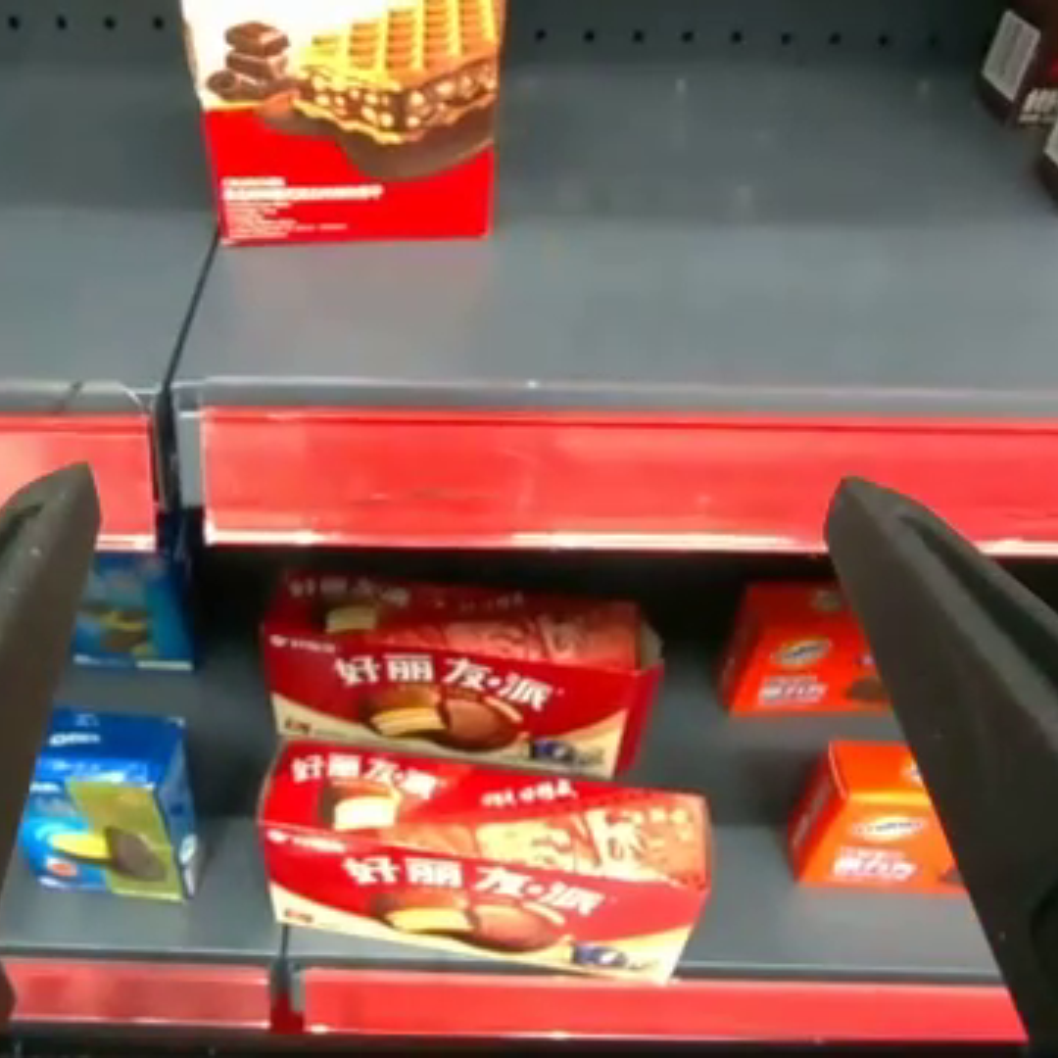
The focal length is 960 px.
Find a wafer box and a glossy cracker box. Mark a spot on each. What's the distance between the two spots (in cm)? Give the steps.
Wafer box: pixel (342, 83), depth: about 30.3 cm
Glossy cracker box: pixel (442, 853), depth: about 49.3 cm
Difference in the image plane: about 31.1 cm
Depth difference = 49.3 - 30.3 = 19.0 cm
Total distance = sqrt(difference in the image plane^2 + depth difference^2) = sqrt(31.1^2 + 19.0^2) = 36.4 cm
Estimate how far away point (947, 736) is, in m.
0.096
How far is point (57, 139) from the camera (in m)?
0.408
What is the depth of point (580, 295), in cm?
31.4
